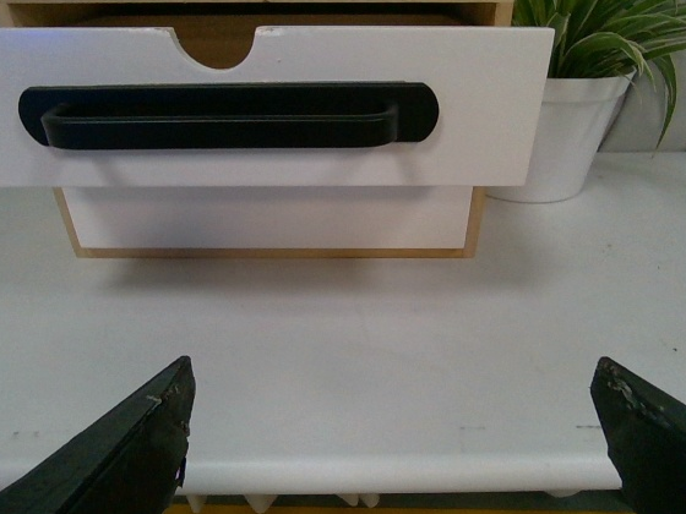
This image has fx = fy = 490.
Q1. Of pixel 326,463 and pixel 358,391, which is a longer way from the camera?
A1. pixel 358,391

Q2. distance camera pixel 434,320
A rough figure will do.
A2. 14 inches

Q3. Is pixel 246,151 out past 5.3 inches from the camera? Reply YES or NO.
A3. YES

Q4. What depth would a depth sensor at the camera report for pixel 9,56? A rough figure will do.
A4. 9 inches

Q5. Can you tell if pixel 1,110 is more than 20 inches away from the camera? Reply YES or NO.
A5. NO

